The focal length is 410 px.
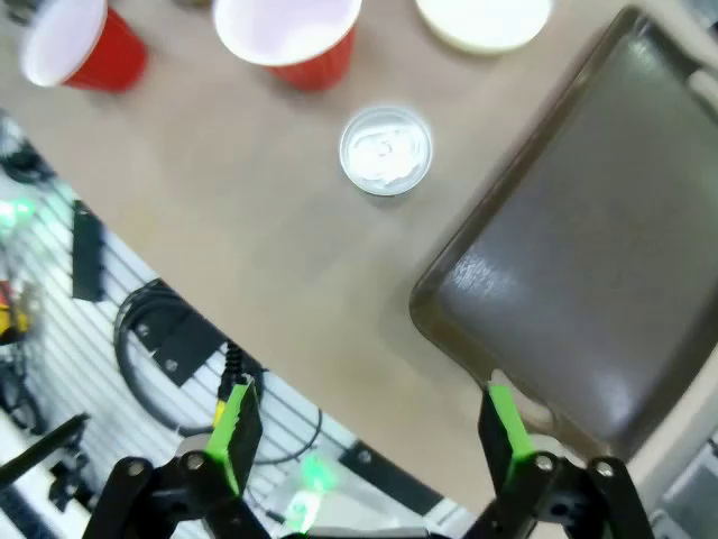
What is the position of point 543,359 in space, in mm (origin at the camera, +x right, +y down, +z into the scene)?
(160, 73, 337)

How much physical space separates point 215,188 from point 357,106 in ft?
0.477

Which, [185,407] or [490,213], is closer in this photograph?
[490,213]

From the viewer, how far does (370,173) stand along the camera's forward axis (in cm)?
22.5

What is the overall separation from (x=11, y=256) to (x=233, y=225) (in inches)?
20.54

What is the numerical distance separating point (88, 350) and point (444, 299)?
55.0cm

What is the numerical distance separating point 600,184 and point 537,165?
6.3 cm

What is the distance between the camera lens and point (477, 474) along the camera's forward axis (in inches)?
14.04

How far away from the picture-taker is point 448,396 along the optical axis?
350 millimetres

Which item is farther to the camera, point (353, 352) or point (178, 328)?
point (178, 328)

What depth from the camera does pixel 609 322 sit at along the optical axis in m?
0.329

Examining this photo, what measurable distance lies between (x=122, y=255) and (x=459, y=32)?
509mm

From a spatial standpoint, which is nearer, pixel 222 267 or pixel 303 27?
pixel 303 27

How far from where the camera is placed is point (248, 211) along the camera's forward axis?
1.136 ft

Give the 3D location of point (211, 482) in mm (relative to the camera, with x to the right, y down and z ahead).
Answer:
(-36, 47, 82)

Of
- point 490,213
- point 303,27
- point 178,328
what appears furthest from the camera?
point 178,328

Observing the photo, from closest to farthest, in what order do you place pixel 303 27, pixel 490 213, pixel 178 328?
pixel 303 27 → pixel 490 213 → pixel 178 328

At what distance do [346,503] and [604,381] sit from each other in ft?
1.198

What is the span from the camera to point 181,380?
0.511 metres

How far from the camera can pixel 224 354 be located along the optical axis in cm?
50.1

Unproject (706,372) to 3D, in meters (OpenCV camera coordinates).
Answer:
(0.379, 0.104, 0.330)

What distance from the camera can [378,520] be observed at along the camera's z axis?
49.0 centimetres

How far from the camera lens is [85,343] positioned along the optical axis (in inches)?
20.98
